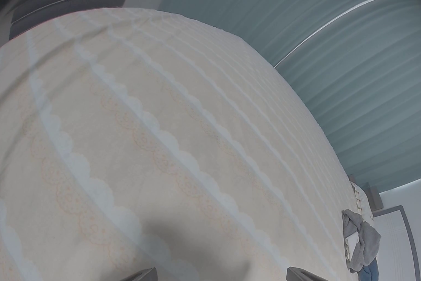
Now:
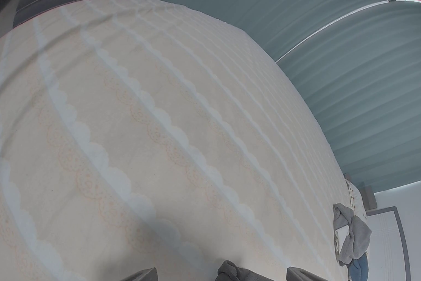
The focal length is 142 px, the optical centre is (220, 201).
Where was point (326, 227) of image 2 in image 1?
[337, 236]
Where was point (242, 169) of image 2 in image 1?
[256, 192]
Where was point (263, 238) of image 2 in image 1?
[279, 262]
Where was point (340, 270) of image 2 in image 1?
[351, 277]
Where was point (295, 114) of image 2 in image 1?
[299, 121]
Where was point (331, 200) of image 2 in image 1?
[340, 207]
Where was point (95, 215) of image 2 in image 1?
[105, 262]
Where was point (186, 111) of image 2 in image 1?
[194, 132]
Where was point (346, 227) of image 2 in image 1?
[356, 234]
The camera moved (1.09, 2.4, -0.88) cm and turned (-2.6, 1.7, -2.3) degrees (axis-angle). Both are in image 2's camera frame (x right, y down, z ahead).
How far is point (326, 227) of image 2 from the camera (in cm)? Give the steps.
Same point in image 1: (337, 236)
Lens distortion: too large to triangulate
Depth ≈ 35.9 cm
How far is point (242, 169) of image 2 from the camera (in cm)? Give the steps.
Same point in image 1: (256, 192)
Lens distortion: small
Without the rotation = (256, 192) rotated by (2.6, -1.7, 2.3) degrees = (252, 187)
Parallax in y = 187 − 169 = 18 px
Pixels from centre = 187 − 201 = -14 px
Depth = (focal length × move down − pixels from centre × move ahead) / parallax = (142 × 2.4 − (-14) × (-0.88)) / 18 = (340.8 − 12.32) / 18 = 328.48 / 18 = 18.2 cm
